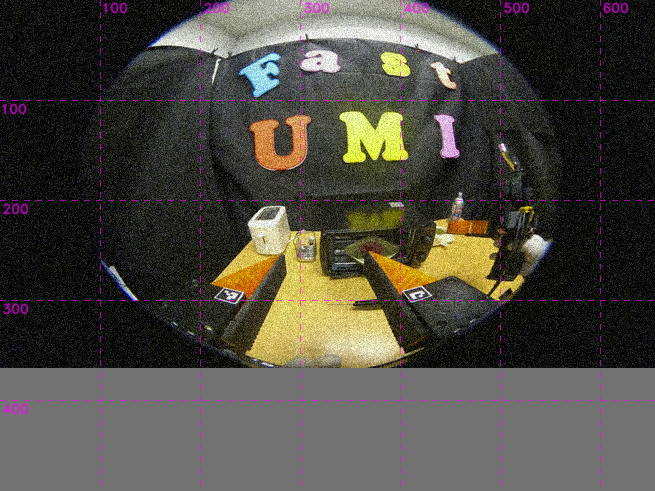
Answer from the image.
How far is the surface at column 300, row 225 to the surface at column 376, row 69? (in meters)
Somewhere around 1.066 m.
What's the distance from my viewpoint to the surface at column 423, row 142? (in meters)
Approximately 0.702 m.
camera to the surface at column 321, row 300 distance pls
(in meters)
That's 0.333 m.
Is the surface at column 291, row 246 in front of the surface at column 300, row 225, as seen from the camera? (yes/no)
yes
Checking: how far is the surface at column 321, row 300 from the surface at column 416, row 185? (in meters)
Looks like 0.704 m.
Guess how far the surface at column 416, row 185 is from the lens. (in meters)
I'd say 0.732 m.
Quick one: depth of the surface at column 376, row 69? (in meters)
It's roughly 0.654 m from the lens.
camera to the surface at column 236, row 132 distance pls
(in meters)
The camera is 0.696 m from the surface at column 236, row 132.
